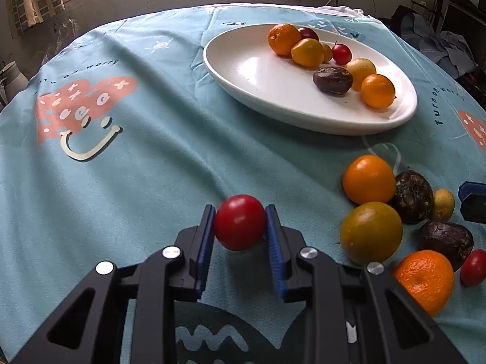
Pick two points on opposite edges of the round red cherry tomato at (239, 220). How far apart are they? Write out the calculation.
True size ≈ 3.0 cm
Endpoints: (239, 194), (239, 251)
Size in the image = 251 - 194 = 57 px
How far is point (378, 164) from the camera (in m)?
0.130
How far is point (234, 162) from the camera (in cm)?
16.2
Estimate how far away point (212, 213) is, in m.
0.112
